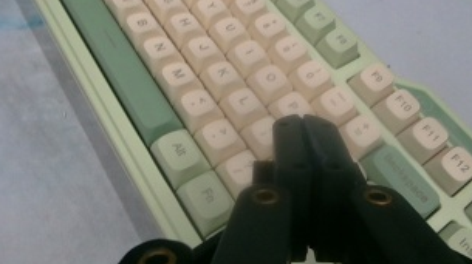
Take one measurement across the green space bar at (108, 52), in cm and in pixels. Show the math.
Real span ≈ 1.7 cm
Opposite edges: (96, 60), (128, 41)
Apparent span = √((128 − 96)² + (60 − 41)²) = 37 px
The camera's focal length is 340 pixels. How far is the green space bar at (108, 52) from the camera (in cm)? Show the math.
Distance from the camera = focal length × real span ÷ apparent span = 340 × 1.7 ÷ 37 = 15.6 cm
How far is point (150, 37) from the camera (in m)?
0.17
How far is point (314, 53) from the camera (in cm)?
18.2
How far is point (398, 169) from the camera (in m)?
0.15
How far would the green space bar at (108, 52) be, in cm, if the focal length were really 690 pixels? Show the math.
Distance from the camera = focal length × real span ÷ apparent span = 690 × 1.7 ÷ 37 = 31.7 cm
